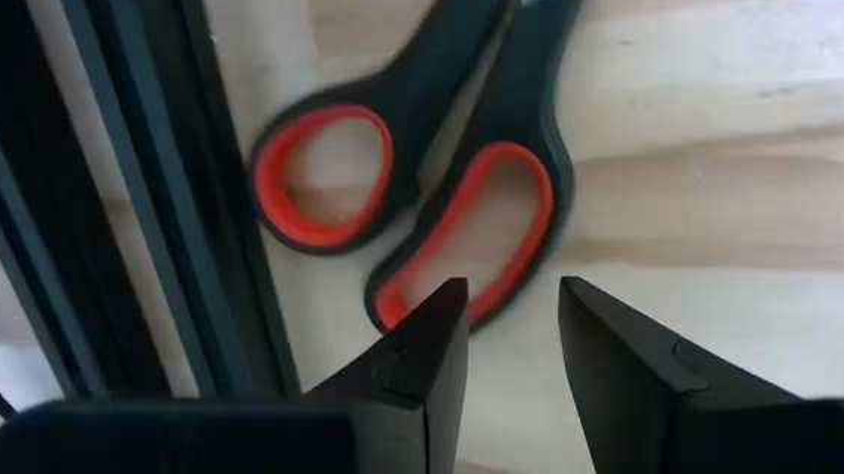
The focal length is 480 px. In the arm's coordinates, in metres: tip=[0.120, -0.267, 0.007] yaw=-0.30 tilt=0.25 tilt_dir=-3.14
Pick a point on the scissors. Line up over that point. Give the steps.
Scissors: at (401, 99)
Going straight down, the gripper lands at: (523, 266)
Offset right in the picture ≈ -0.031 m
Offset up in the picture ≈ 0.040 m
Picture right, in the arm's axes = (cos(yaw), sin(yaw)) = (cos(-0.30), sin(-0.30)) = (0.955, -0.296)
Picture up, in the arm's axes = (-sin(yaw), cos(yaw)) = (0.296, 0.955)
Move = offset right × picture right + offset up × picture up = -0.031 × (0.955, -0.296) + 0.040 × (0.296, 0.955) = (-0.018, 0.047) m
Goal = tip + move = (0.120, -0.267) + (-0.018, 0.047) = (0.102, -0.220) m
Length of the move = √((-0.018)² + 0.047²) = 0.050 m
Lined up before the move (within 0.02 m)? 0.050 ≥ 0.02, so no
